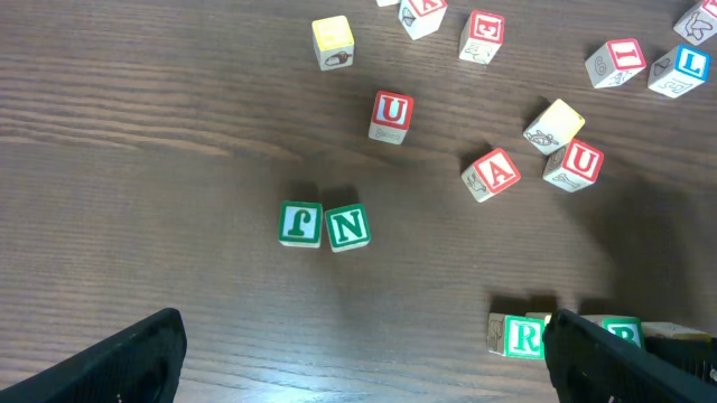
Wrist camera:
**Question:** Does moving the yellow block near (x=332, y=31) rightward, as the camera sees it, eat into the gap between it and the red-lettered cube near (x=491, y=174)?
[1] no [2] yes
**Answer:** 2

**Question:** Once the picture is rotated 180 degrees, which would have the smaller top-origin y pixel value, the red-lettered cube near (x=491, y=174) or the yellow block near (x=332, y=31)?
[1] the red-lettered cube [2] the yellow block
**Answer:** 1

**Question:** Tap the red-lettered cube near (x=491, y=174) on its right side, camera view. Does the red-lettered cube near (x=491, y=174) end up closer or farther, relative to the green-lettered cube near (x=303, y=214)?
[1] closer [2] farther
**Answer:** 1

